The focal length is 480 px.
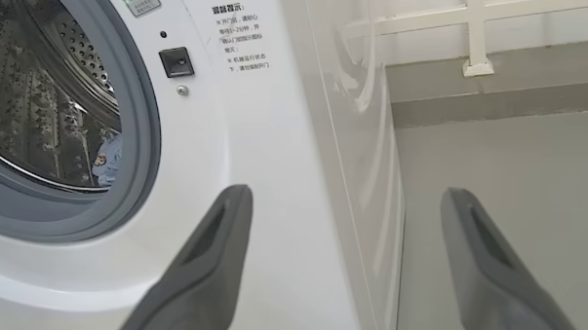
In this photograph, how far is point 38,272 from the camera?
541mm

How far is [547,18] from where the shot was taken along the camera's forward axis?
1031 millimetres

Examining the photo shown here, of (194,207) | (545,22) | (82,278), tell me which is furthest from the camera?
(545,22)

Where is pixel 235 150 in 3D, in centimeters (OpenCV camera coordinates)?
(-4.3, -1.1, 36.7)

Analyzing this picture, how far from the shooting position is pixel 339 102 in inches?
16.19

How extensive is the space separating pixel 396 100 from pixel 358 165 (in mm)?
626

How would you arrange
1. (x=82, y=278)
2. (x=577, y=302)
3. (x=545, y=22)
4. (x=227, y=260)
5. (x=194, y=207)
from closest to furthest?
1. (x=227, y=260)
2. (x=194, y=207)
3. (x=82, y=278)
4. (x=577, y=302)
5. (x=545, y=22)

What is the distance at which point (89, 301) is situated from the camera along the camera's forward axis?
53.1 cm

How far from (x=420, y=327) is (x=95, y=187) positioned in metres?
0.450

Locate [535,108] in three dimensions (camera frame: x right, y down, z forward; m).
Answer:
(0.526, -0.121, 0.989)

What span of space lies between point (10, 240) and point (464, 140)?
82.1 centimetres

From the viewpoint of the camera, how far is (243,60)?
323 mm

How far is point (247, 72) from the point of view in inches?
12.90

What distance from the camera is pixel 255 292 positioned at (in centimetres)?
45.0

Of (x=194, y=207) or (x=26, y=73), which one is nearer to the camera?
(x=194, y=207)

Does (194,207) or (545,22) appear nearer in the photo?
(194,207)

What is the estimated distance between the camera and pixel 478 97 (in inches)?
39.61

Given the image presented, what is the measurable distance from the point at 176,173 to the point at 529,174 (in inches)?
27.10

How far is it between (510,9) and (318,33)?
782 mm

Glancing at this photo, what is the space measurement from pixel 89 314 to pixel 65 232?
0.097 metres

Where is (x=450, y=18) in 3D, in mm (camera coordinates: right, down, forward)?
(346, -322, 999)

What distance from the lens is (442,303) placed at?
674 mm

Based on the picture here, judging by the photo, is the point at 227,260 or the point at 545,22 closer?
the point at 227,260
